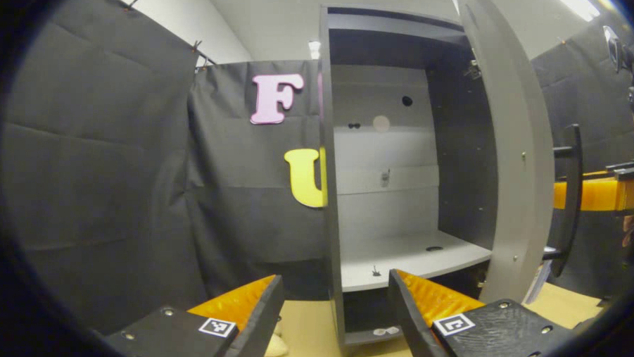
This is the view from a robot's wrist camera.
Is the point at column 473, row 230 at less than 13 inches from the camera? No
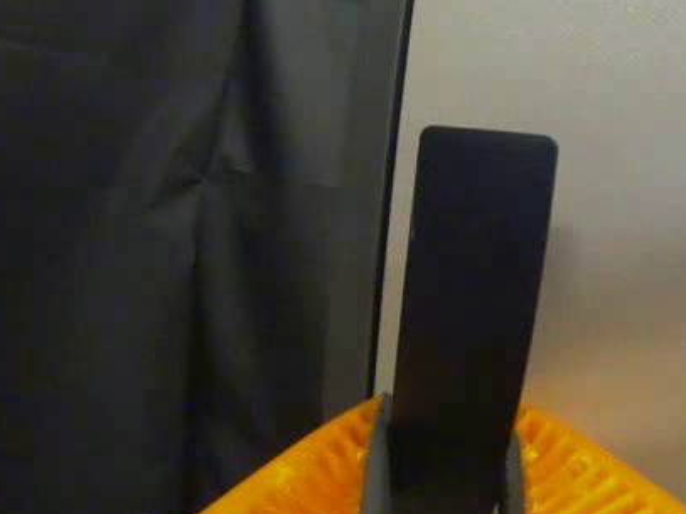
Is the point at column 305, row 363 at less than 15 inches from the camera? No
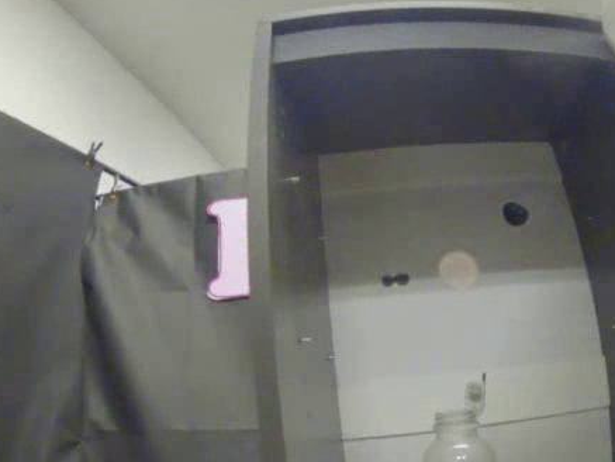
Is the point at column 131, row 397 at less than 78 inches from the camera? Yes
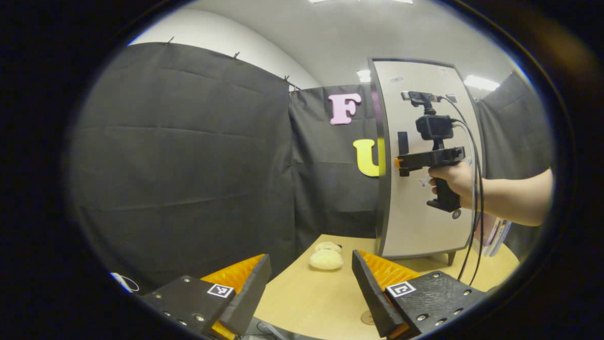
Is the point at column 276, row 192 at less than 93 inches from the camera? Yes
